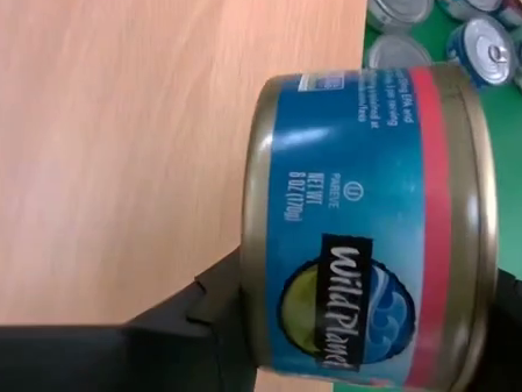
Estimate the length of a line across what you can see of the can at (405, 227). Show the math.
Actual size: about 4.3 cm
Edge pixels: (242, 227), (497, 227)
Apparent size = 497 - 242 = 255 px
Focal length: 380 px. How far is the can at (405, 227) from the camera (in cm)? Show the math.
Depth = focal length * actual size / apparent size = 380 * 4.3 / 255 = 6.4 cm
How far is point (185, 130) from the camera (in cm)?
15.5
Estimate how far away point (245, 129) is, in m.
0.167
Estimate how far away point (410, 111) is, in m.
0.068
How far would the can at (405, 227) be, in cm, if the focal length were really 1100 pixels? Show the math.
Depth = focal length * actual size / apparent size = 1100 * 4.3 / 255 = 18.5 cm
